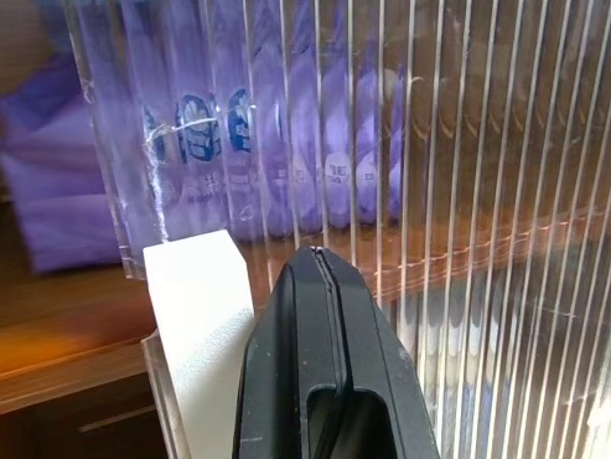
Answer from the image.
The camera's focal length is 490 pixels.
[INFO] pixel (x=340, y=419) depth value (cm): 7.1
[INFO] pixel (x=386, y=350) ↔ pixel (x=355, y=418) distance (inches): 0.5
